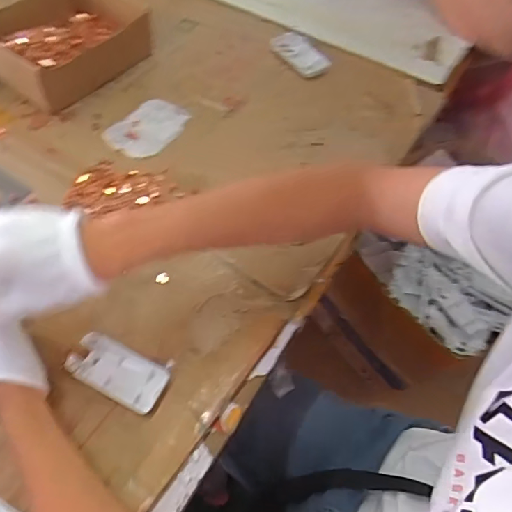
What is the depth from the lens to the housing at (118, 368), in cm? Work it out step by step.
Edges: (68, 355), (160, 397)
Actual size across the view ≈ 9.9 cm
Size in pixels = √((160 - 68)² + (397 - 355)²) = 101 px
Focal length ≈ 460 px
Depth = focal length · actual size / size in pixels = 460 · 9.9 / 101 = 45.1 cm
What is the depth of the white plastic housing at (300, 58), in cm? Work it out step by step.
Edges: (279, 35), (322, 74)
Actual size across the view ≈ 9.1 cm
Size in pixels = √((322 - 279)² + (74 - 35)²) = 58 px
Depth = focal length · actual size / size in pixels = 460 · 9.1 / 58 = 72.2 cm
